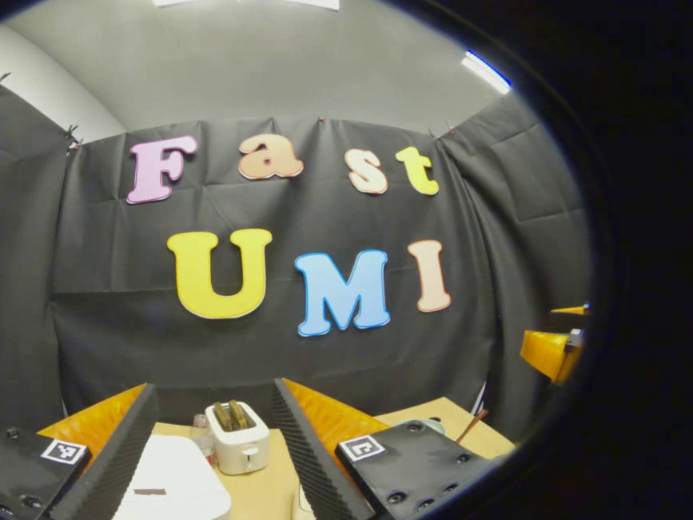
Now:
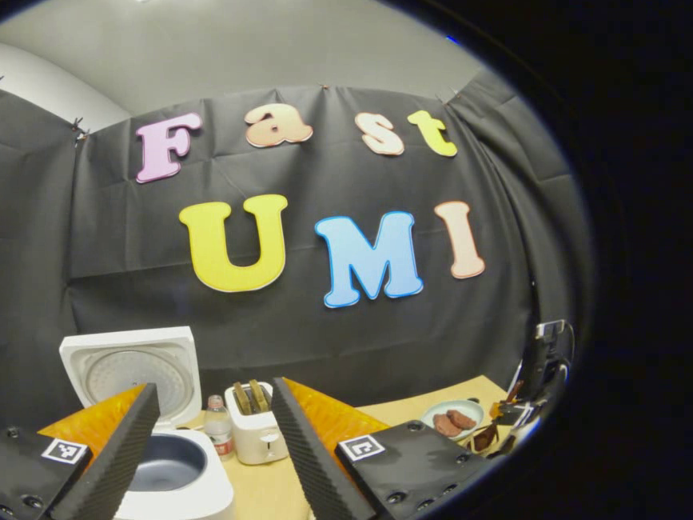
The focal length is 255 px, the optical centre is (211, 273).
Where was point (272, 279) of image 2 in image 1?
[252, 309]
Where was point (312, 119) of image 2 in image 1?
[304, 153]
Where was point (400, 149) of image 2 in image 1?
[383, 187]
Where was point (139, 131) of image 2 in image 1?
[133, 149]
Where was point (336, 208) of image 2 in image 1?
[317, 244]
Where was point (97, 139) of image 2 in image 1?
[89, 151]
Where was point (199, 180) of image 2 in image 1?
[189, 207]
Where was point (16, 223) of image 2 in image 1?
[4, 234]
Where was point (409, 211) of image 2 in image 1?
[384, 250]
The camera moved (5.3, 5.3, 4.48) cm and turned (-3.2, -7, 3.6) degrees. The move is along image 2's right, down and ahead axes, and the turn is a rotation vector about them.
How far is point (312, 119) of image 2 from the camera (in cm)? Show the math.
Same point in image 1: (304, 153)
Lens distortion: too large to triangulate
Depth by eye ≈ 76.1 cm
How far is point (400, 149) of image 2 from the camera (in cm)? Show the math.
Same point in image 1: (383, 187)
Lens distortion: too large to triangulate
Depth by eye ≈ 64.5 cm
